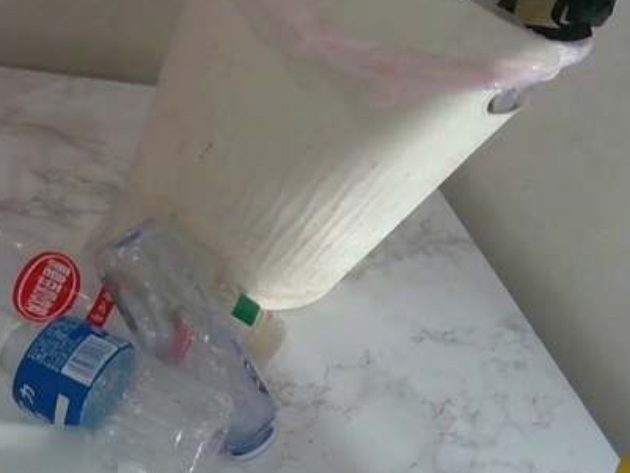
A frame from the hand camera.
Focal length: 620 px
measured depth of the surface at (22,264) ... 37.1cm.
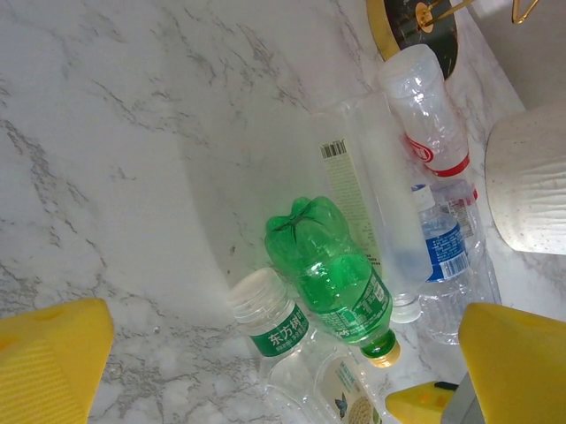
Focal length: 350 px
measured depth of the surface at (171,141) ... 23.6cm.
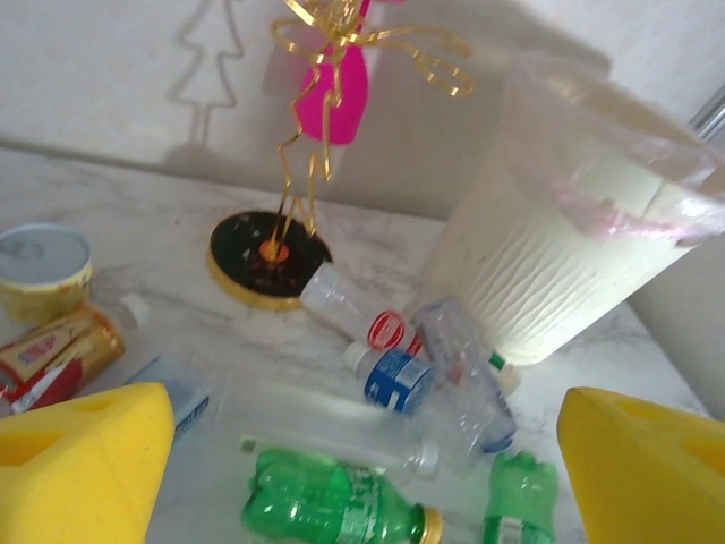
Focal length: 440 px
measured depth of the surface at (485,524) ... 39.5cm.
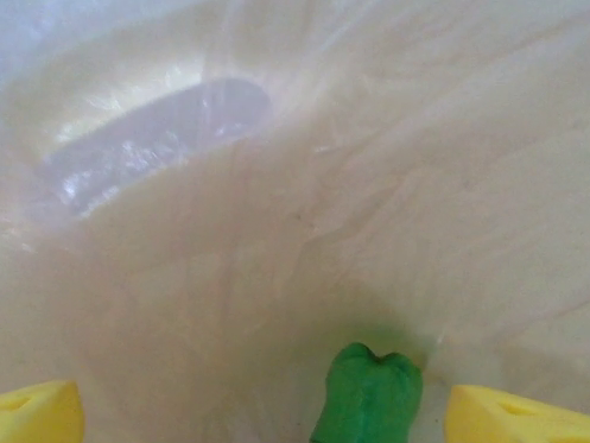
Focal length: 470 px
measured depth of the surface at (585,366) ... 17.5cm.
